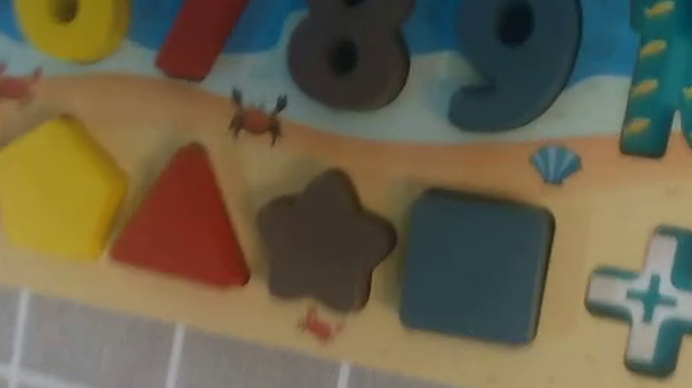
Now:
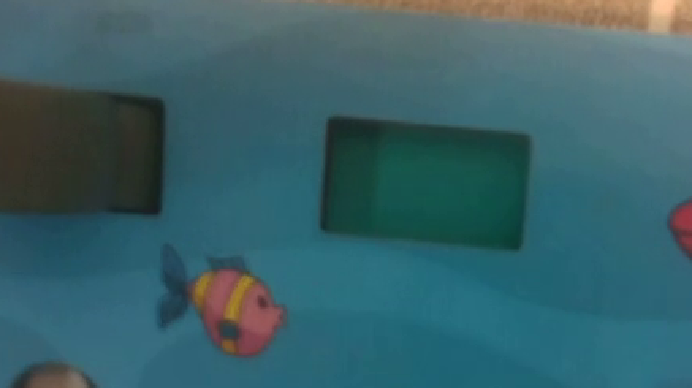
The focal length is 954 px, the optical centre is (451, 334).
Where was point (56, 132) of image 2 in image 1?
out of view
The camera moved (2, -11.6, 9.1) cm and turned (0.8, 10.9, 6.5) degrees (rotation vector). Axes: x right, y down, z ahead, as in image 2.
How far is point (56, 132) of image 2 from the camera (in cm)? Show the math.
Match in image 1: out of view, so can't triangulate
Estimated depth: about 9.7 cm
